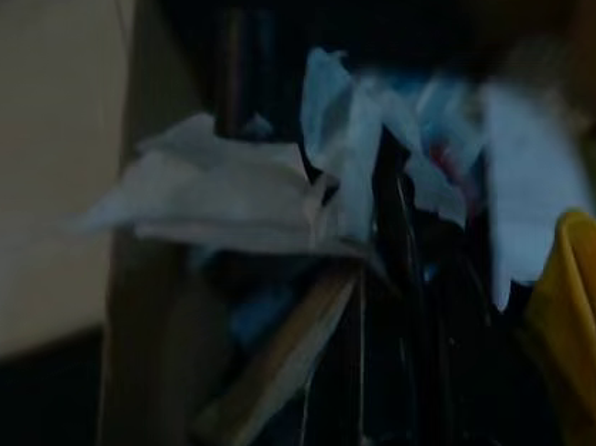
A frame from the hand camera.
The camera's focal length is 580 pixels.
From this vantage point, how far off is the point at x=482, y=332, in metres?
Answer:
Somewhere near 0.08 metres.
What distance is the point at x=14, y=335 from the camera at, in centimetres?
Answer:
Looks like 91 centimetres.
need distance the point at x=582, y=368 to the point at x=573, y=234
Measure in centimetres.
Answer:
~2 centimetres
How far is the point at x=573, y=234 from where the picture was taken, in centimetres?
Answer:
It's about 9 centimetres away.
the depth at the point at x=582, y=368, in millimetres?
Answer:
Close to 84 millimetres.
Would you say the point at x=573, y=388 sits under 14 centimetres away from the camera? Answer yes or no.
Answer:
Yes.
